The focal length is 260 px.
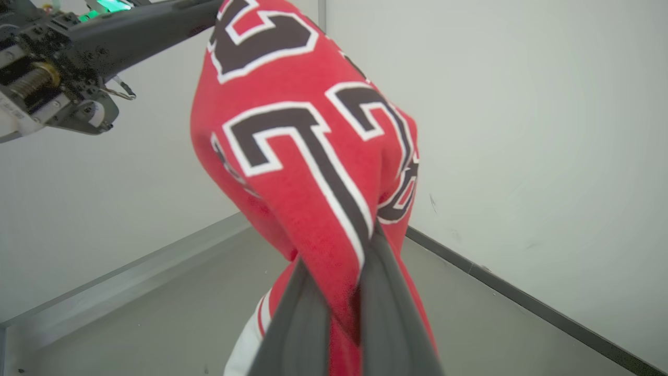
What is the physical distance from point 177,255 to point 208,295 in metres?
0.174

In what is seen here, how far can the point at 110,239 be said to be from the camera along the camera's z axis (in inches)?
26.39

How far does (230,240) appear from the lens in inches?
37.13

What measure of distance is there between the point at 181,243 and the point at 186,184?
0.195m

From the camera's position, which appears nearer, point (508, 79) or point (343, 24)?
point (508, 79)

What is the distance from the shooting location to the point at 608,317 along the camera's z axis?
52.1cm

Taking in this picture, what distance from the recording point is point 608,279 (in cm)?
50.4

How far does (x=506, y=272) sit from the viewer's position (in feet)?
2.192

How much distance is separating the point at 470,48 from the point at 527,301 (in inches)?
24.84

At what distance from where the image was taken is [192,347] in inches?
23.21

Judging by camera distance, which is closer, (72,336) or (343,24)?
(72,336)

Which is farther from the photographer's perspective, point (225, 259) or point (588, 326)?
point (225, 259)

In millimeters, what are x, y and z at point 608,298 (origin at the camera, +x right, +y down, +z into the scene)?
(567, 187, 512)

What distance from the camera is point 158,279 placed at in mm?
731

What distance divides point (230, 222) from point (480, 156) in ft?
2.432

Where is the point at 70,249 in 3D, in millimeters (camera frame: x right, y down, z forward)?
(-648, 98, 602)

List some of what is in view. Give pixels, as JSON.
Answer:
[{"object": "jersey", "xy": [302, 157]}]

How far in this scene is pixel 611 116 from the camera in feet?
1.417
